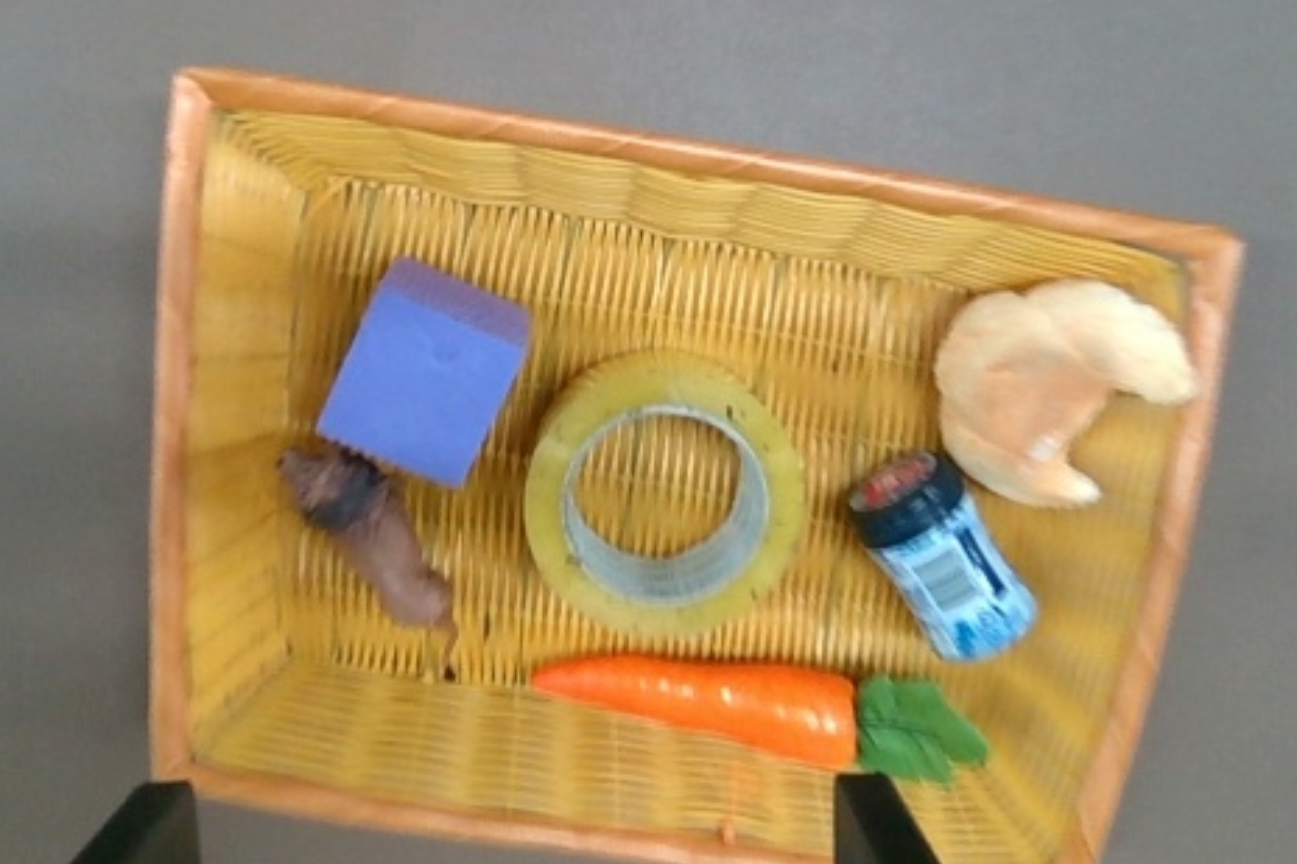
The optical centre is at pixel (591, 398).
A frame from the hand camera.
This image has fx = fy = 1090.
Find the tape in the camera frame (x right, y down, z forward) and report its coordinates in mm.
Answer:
[39, 79, 443]
